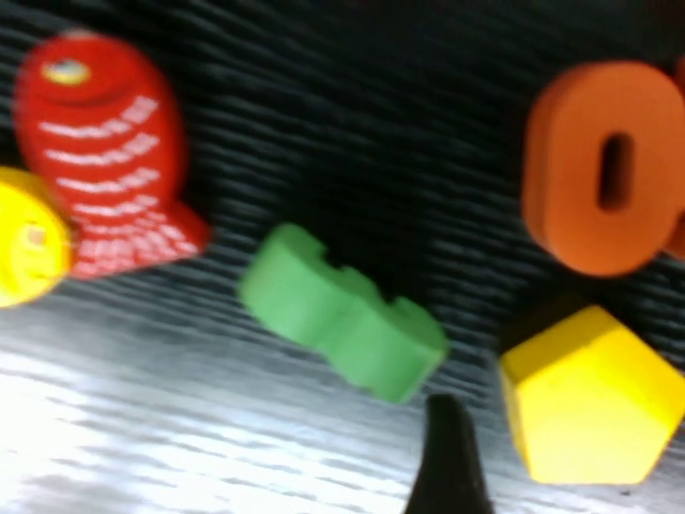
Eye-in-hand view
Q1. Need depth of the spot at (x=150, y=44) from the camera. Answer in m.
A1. 0.131

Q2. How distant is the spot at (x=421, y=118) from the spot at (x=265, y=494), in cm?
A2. 10.4

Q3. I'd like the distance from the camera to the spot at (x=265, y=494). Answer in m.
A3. 0.172

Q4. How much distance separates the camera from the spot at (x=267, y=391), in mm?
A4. 162

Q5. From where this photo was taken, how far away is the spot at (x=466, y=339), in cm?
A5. 15.8

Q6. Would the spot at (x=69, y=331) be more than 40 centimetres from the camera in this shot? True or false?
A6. false

